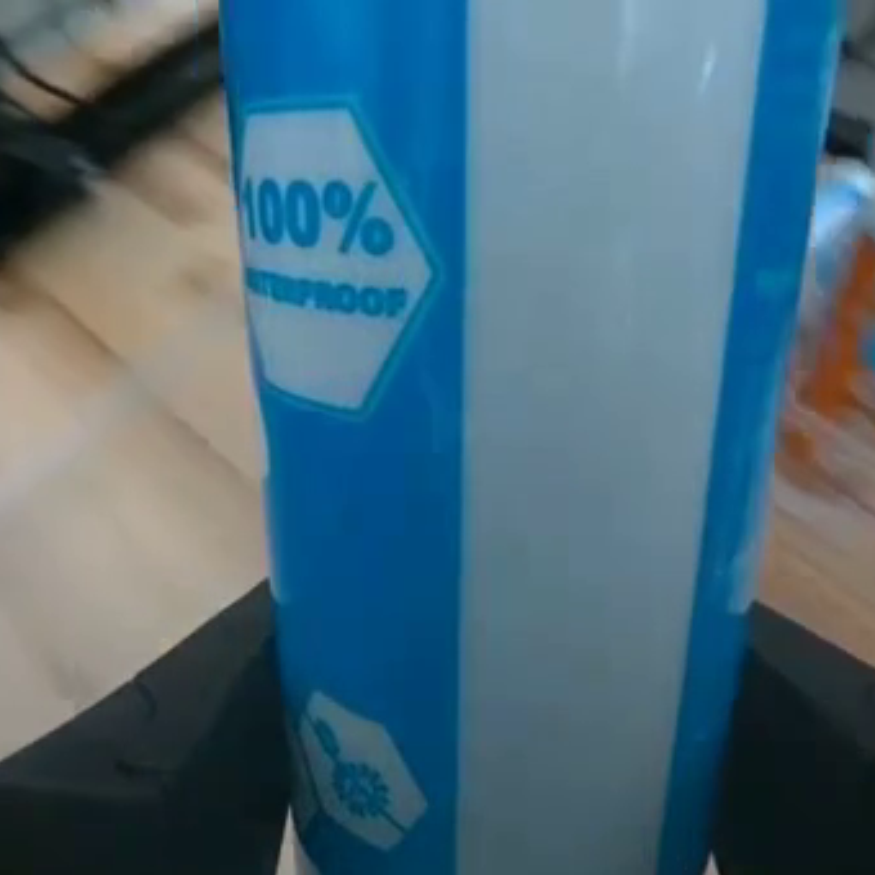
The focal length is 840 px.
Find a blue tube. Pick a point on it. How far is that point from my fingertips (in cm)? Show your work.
Where the fingertips would meet: at (478, 609), depth ≈ 10.9 cm
Blue tube: at (521, 441), depth ≈ 6.2 cm
Ahead = object depth - fingertip depth = 6.2 - 10.9 = -4.7 cm
Right of the fingertips ≈ -0.1 cm
Down from the fingertips ≈ -2.0 cm
Total distance = √(ahead² + right² + down²) = √((-4.7)² + (-0.1)² + (-2.0)²) = 5.1 cm
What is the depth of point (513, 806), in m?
0.075
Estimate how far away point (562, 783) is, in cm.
7.4
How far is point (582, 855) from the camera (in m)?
0.077
